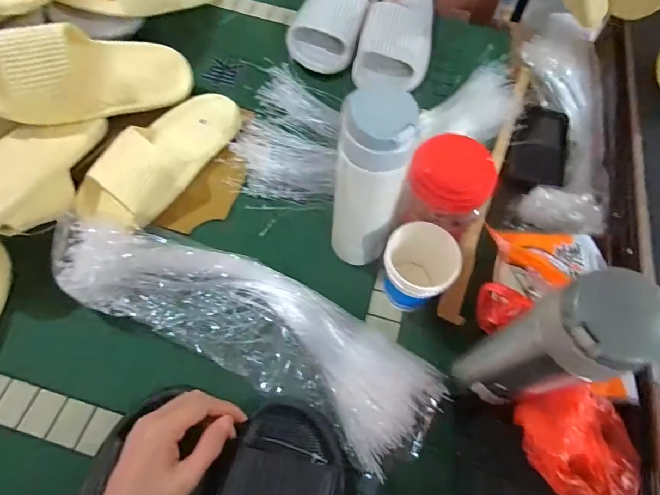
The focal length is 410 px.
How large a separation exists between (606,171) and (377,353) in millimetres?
388

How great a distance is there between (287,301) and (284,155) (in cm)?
20.6

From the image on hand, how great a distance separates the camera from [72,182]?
19.77 inches

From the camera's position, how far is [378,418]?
39.2 cm

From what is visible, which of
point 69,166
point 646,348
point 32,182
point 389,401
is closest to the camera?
point 646,348

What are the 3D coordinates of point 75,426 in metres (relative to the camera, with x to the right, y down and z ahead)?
(-0.250, 0.176, 0.416)

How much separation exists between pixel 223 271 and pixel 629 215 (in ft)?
1.513

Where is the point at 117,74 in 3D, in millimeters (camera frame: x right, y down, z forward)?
(-276, -224, 535)

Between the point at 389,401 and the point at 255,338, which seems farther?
the point at 255,338

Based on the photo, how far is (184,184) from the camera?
20.77 inches

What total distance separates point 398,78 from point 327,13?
0.158 metres

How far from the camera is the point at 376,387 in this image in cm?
40.4

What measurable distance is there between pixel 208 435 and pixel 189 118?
40.8 centimetres

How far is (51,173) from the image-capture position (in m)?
0.465

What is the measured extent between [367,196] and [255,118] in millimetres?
276

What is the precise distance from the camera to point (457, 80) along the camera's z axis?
26.45 inches

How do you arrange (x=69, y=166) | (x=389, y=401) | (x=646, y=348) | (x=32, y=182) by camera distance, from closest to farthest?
(x=646, y=348) → (x=389, y=401) → (x=32, y=182) → (x=69, y=166)

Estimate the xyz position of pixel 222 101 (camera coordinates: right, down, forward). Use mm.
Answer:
(-155, -212, 594)

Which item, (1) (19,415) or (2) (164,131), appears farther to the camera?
(2) (164,131)

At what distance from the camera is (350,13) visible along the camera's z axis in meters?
0.639

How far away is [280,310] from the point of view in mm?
453

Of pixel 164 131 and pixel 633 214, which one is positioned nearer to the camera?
pixel 633 214

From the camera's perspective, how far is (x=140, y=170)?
50.0 centimetres
